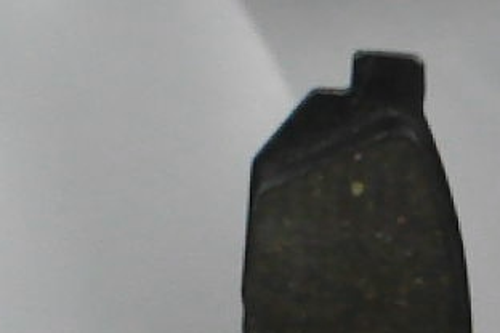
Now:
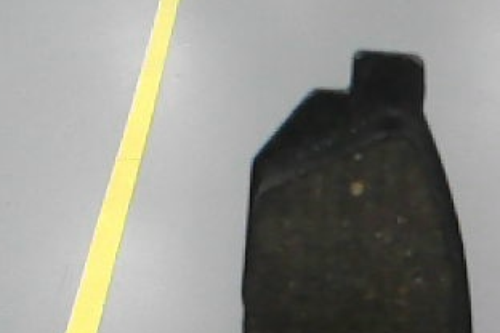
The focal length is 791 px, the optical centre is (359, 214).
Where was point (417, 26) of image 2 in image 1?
[145, 40]
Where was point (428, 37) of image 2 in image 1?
[158, 49]
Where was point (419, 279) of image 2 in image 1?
moved
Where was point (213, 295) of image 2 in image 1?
out of view
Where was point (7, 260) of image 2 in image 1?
out of view
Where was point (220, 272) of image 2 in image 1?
out of view
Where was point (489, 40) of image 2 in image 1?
[220, 43]
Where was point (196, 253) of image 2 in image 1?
out of view
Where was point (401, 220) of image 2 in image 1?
moved
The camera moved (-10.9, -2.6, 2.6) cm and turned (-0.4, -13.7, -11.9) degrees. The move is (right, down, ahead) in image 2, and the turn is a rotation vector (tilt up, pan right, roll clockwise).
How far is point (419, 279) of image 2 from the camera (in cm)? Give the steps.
Match in image 1: it moved, so can't triangulate
Depth by eye ≈ 12.0 cm
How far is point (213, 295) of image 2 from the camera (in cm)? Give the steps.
Match in image 1: out of view, so can't triangulate
Depth by eye ≈ 146.1 cm
